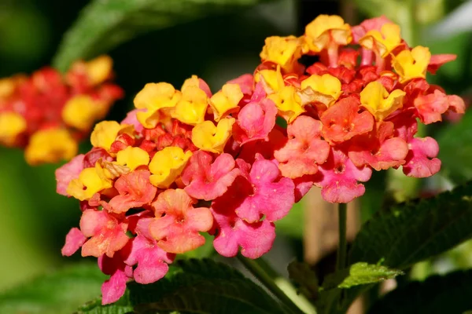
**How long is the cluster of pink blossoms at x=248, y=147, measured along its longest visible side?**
The true length of the cluster of pink blossoms at x=248, y=147, not its pixel size, is 63mm.

